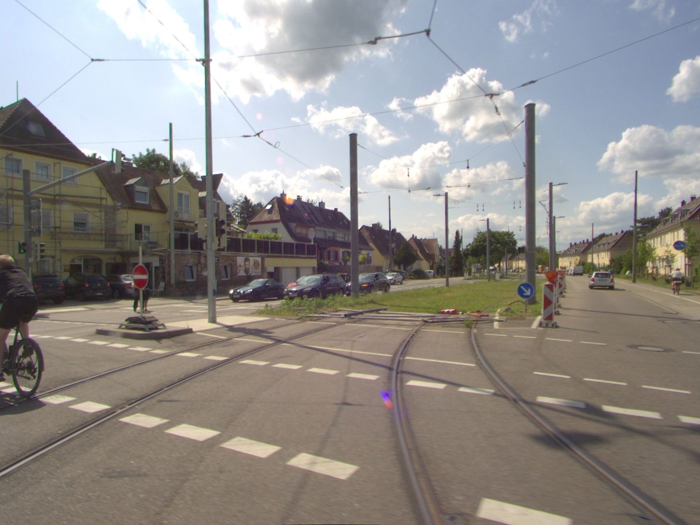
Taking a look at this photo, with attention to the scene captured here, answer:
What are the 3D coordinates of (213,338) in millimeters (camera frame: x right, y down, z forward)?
(-3213, 1725, 9940)

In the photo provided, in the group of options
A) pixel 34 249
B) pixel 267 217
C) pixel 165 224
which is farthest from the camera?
pixel 267 217

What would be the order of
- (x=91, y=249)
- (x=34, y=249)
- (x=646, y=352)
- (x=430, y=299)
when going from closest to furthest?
(x=646, y=352) < (x=34, y=249) < (x=430, y=299) < (x=91, y=249)

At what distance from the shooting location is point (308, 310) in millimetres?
16767

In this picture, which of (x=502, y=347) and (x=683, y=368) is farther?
(x=502, y=347)

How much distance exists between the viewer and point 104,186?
30.2 meters

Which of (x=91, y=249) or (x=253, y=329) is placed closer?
(x=253, y=329)

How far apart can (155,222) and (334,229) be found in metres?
30.7

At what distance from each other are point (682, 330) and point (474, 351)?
7.78 metres

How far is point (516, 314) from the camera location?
15.9m

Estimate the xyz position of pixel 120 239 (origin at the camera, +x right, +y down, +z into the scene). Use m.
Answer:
(-16.60, -1.63, 30.45)

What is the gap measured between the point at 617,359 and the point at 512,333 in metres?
3.13

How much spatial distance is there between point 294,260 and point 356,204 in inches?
760

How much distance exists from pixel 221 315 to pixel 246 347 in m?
7.23

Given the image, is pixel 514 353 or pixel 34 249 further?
pixel 34 249

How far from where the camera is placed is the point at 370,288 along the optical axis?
28.4m

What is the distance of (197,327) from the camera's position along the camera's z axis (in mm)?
11476

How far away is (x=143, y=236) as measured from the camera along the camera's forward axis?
32943 millimetres

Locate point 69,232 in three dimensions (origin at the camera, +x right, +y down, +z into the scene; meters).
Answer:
(-18.84, -1.94, 28.07)

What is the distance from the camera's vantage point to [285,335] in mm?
10432

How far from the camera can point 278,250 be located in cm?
3941

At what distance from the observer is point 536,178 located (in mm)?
19534

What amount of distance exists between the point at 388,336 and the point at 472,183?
12272mm
